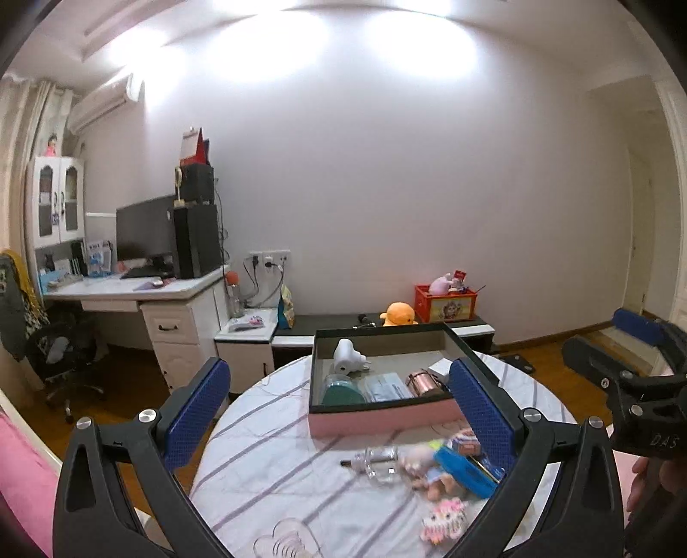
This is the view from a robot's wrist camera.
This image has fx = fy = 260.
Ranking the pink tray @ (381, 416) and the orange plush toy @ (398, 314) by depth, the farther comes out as the orange plush toy.
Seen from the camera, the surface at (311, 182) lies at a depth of 1.39 m.
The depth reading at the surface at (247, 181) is 1.38 m.
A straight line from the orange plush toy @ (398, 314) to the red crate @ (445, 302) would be 0.30 m long.
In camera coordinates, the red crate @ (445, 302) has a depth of 1.35 m.
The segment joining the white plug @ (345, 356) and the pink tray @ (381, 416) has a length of 0.15 m.
